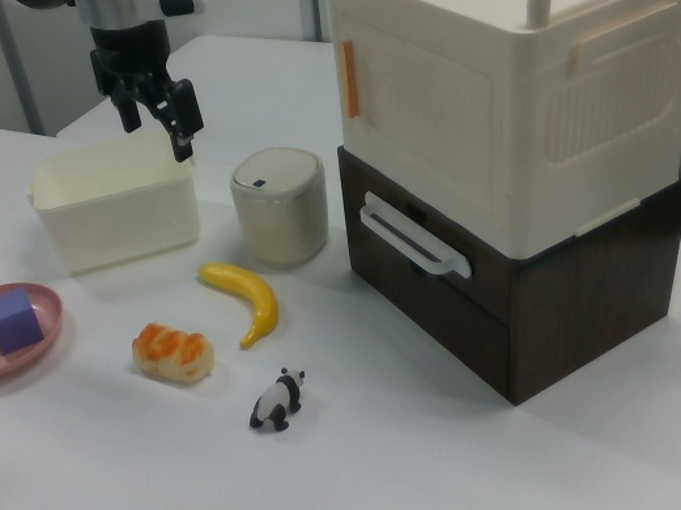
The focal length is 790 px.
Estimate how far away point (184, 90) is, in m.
0.816
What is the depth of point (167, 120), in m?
0.845
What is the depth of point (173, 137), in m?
0.858
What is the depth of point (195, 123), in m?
0.843
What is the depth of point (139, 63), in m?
0.802
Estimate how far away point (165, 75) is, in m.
0.828
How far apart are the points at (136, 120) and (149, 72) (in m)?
0.132
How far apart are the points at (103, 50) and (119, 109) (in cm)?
11.9
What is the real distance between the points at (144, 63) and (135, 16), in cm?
5.6
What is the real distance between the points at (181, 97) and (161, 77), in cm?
3.4
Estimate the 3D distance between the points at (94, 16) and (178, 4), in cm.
8.1
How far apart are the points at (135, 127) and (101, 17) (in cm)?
19.6
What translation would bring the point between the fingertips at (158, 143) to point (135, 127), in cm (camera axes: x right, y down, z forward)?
-3.2, -2.1, 2.3
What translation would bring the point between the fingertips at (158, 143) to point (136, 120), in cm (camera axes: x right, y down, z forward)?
-3.0, -2.8, 2.0
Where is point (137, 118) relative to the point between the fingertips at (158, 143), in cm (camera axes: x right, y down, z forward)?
-2.8, -3.1, 2.0
